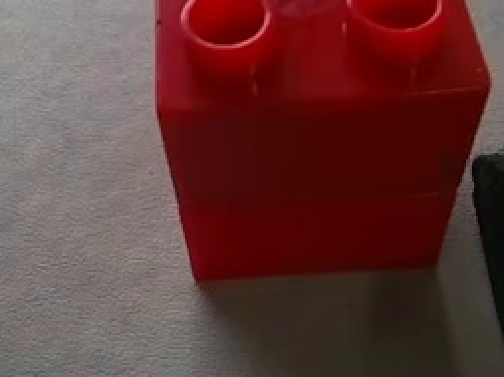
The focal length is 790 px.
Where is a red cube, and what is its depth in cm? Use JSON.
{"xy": [322, 74], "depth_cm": 7.4}
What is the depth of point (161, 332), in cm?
10.0
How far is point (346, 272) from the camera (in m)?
0.102
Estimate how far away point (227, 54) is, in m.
0.071
